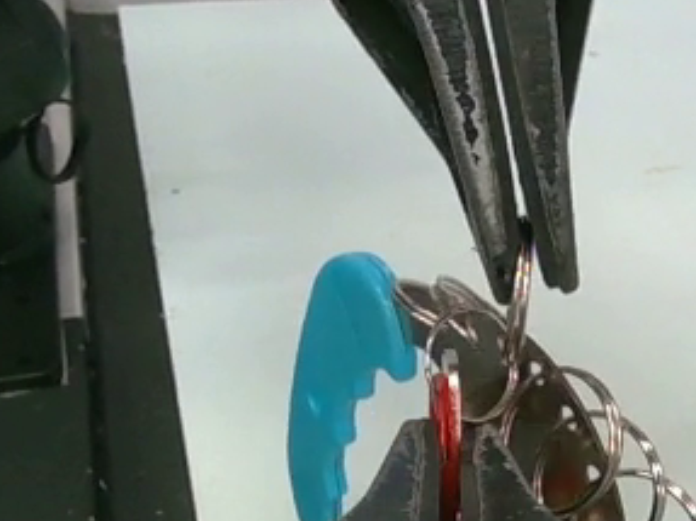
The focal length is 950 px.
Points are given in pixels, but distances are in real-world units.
measured distance the spot at pixel column 544, row 294 to the spot at pixel column 289, row 32 = 12.0 inches.
the spot at pixel column 141, row 311 or the spot at pixel column 328, row 340 farther away = The spot at pixel column 141, row 311.
estimated 3D distance, the spot at pixel column 328, row 340 to the spot at pixel column 13, row 367 = 10.3 inches.
the spot at pixel column 13, row 367 camera range = 17.3 inches.
viewer distance to the spot at pixel column 289, row 32 = 27.6 inches.
the spot at pixel column 202, row 3 z-depth = 28.7 inches.
